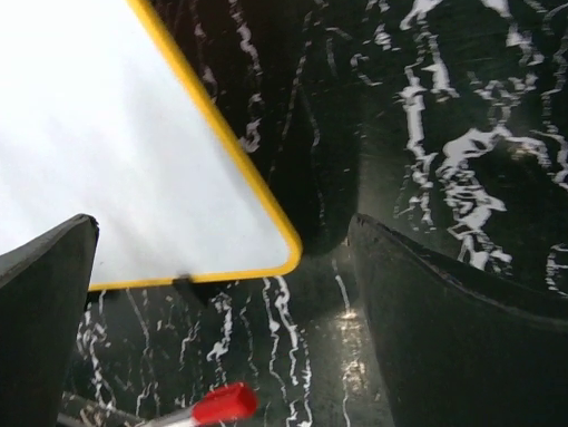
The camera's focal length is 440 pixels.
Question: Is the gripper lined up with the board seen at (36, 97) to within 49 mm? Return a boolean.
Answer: false

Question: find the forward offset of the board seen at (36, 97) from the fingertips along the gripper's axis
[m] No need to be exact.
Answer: 0.11 m

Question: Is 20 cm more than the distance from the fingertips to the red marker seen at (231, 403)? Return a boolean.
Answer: true

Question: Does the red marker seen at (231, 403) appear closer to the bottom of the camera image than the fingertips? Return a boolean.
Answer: true

